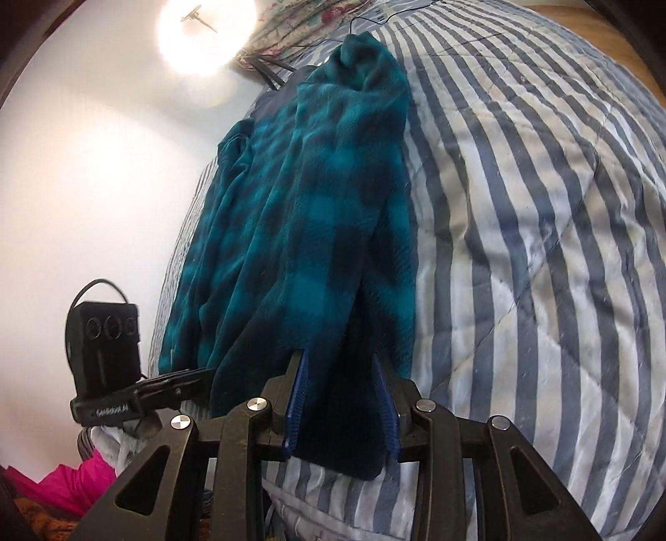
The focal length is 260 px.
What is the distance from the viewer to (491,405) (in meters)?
0.085

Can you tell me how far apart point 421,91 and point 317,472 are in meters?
0.313

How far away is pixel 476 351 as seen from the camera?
0.327 ft

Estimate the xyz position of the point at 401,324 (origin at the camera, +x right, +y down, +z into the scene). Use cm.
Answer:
(3.3, 1.9, 12.3)

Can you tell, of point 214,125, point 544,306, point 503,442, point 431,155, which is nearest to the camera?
point 503,442

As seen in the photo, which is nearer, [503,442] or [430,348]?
[503,442]

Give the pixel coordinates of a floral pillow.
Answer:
[300,25]

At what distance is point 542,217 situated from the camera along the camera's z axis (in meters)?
0.090

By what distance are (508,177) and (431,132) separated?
0.248 ft

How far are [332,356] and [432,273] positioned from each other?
66 mm

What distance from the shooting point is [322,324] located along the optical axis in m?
0.125

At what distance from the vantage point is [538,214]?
0.092 meters

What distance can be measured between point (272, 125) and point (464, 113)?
1.124ft

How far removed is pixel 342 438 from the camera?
11.8 cm

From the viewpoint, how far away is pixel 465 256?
0.115 metres

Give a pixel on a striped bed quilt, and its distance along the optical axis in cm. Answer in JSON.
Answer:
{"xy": [541, 249], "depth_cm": 8.9}

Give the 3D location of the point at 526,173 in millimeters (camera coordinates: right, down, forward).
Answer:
(104, -61, 100)

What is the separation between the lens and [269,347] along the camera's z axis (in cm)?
12.8

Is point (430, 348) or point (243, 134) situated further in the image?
point (243, 134)
